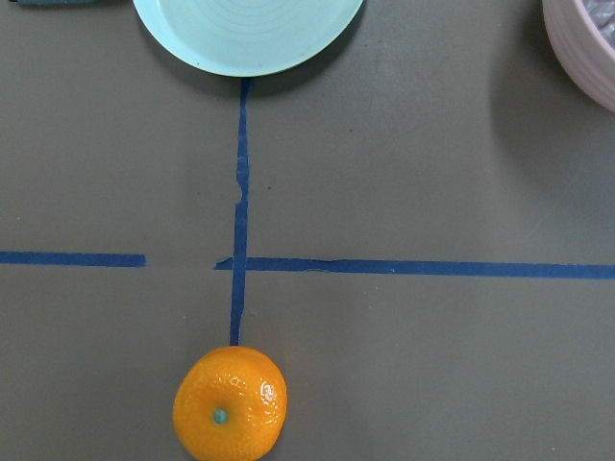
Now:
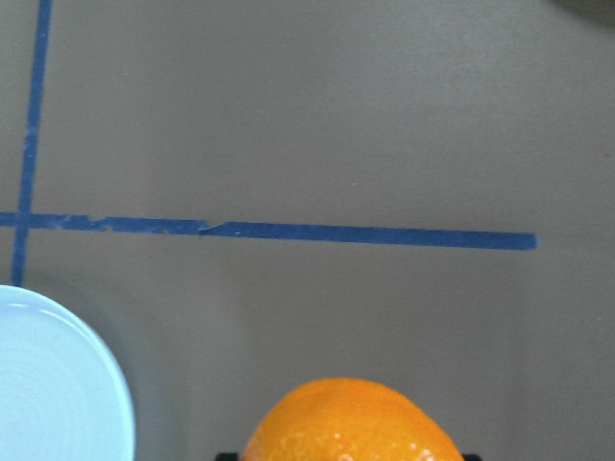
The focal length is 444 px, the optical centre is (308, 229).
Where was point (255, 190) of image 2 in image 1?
out of view
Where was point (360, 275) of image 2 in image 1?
[22, 289]
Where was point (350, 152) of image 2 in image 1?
[16, 193]
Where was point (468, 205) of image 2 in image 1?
[100, 233]
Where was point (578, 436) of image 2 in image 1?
[171, 404]
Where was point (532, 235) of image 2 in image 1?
[142, 256]
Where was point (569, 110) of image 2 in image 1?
[174, 159]
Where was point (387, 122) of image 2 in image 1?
[44, 169]
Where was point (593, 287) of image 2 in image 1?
[185, 293]
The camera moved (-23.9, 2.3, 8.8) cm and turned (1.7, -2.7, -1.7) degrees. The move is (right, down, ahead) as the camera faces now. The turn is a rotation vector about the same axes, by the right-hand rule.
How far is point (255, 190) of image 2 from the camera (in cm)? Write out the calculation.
Same point in image 1: out of view, so can't triangulate
Depth ≈ 28.0 cm
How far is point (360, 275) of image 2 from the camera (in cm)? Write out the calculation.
Same point in image 1: (22, 289)
Lens distortion: small
Without the rotation = (22, 289) rotated by (-1.7, 2.7, 1.7) degrees = (48, 293)
Shift in x = 48 − 360 = -312 px
Pixels from centre = 48 − 308 = -260 px
Depth = (focal length × move right − pixels from centre × move ahead) ÷ shift = (444 × (-23.9) − (-260) × 8.8) ÷ (-312) = (-10611.6 − (-2288)) ÷ (-312) = -8323.6 ÷ (-312) = 26.7 cm
